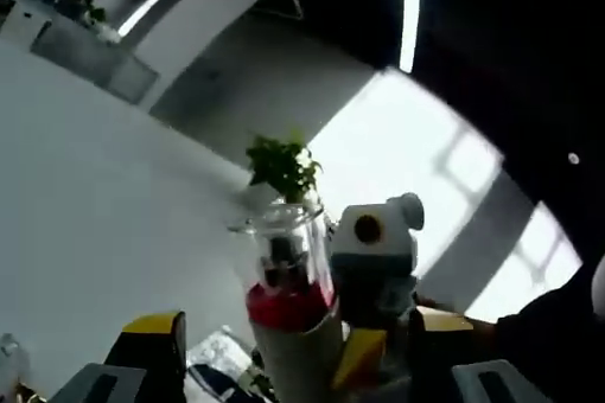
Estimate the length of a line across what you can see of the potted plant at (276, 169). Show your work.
Real size ≈ 27.5 cm
Edges: (250, 165), (315, 175)
Size in the image = √((315 − 250)² + (175 − 165)²) = 66 px
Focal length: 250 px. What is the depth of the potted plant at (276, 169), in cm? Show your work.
Depth = focal length × real size / size in the image = 250 × 27.5 / 66 = 104.2 cm
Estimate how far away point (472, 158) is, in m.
2.068
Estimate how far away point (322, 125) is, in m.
2.470
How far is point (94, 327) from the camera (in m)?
0.164
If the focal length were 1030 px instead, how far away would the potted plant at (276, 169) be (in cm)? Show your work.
Depth = focal length × real size / size in the image = 1030 × 27.5 / 66 = 429.2 cm
